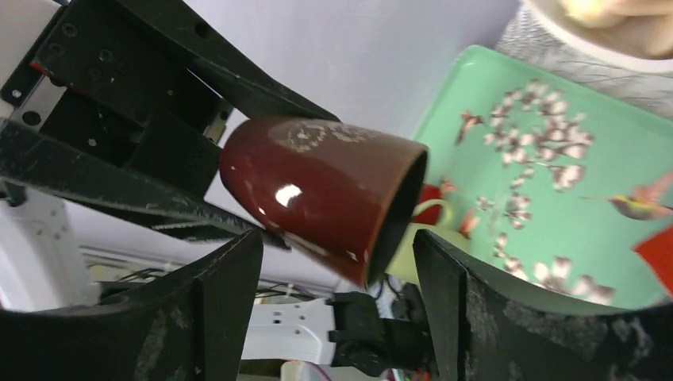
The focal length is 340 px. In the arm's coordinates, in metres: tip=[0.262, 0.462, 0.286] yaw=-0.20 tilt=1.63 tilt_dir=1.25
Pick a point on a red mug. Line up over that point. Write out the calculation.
Red mug: at (323, 176)
Spot straight below the gripper: (381, 249)
Error right in the picture ≈ 0.029 m, after correcting for the viewing angle (in raw pixels, the point is left of the landing spot)
Error up in the picture ≈ 0.000 m
Picture right, in the arm's axes = (cos(yaw), sin(yaw)) = (cos(-0.20), sin(-0.20)) = (0.980, -0.199)
Picture up, in the arm's axes = (-sin(yaw), cos(yaw)) = (0.199, 0.980)
Move = error right × picture right + error up × picture up = 0.029 × (0.980, -0.199) + 0.000 × (0.199, 0.980) = (0.028, -0.006) m
Target = tip + move = (0.262, 0.462) + (0.028, -0.006) = (0.290, 0.456) m
Distance to move = √(0.028² + (-0.006)²) = 0.029 m
Lined up before moving (within 0.02 m)? 0.029 ≥ 0.02, so no
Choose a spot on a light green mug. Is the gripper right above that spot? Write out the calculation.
Light green mug: at (402, 267)
Spot straight below the gripper: (381, 249)
Error right in the picture ≈ -0.183 m, after correcting for the viewing angle (in raw pixels, the point is right of the landing spot)
Error up in the picture ≈ 0.154 m, after correcting for the viewing angle (in raw pixels, the point is below the landing spot)
Picture right, in the arm's axes = (cos(yaw), sin(yaw)) = (cos(-0.20), sin(-0.20)) = (0.980, -0.199)
Picture up, in the arm's axes = (-sin(yaw), cos(yaw)) = (0.199, 0.980)
Move = error right × picture right + error up × picture up = -0.183 × (0.980, -0.199) + 0.154 × (0.199, 0.980) = (-0.149, 0.187) m
Target = tip + move = (0.262, 0.462) + (-0.149, 0.187) = (0.113, 0.649) m
Distance to move = √((-0.149)² + 0.187²) = 0.239 m
Lined up (within 0.02 m)? 0.239 ≥ 0.02, so no
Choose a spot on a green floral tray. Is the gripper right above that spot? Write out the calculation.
Green floral tray: at (545, 150)
Spot straight below the gripper: (381, 249)
Error right in the picture ≈ 0.003 m
Error up in the picture ≈ 0.211 m
Picture right, in the arm's axes = (cos(yaw), sin(yaw)) = (cos(-0.20), sin(-0.20)) = (0.980, -0.199)
Picture up, in the arm's axes = (-sin(yaw), cos(yaw)) = (0.199, 0.980)
Move = error right × picture right + error up × picture up = 0.003 × (0.980, -0.199) + 0.211 × (0.199, 0.980) = (0.045, 0.206) m
Target = tip + move = (0.262, 0.462) + (0.045, 0.206) = (0.307, 0.668) m
Distance to move = √(0.045² + 0.206²) = 0.211 m
Lined up (within 0.02 m)? 0.211 ≥ 0.02, so no
